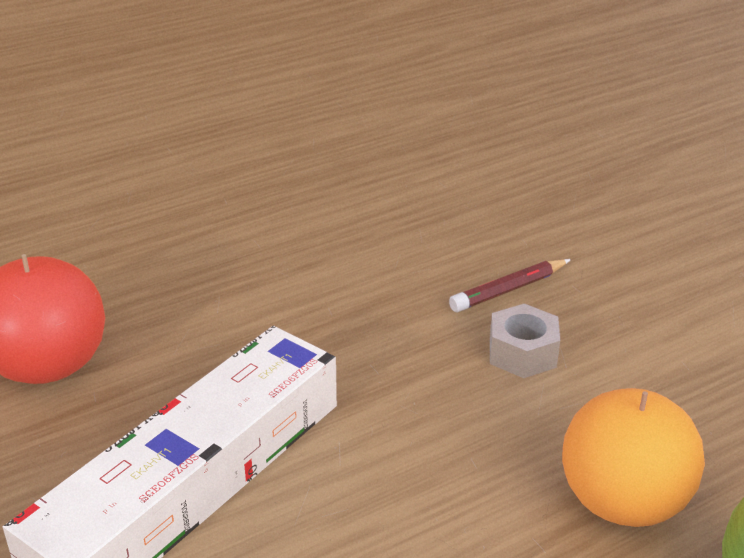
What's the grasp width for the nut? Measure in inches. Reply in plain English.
About 1.5 inches, judging by the image.

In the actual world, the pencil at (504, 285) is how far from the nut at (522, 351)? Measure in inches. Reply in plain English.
That's roughly 3.1 inches.

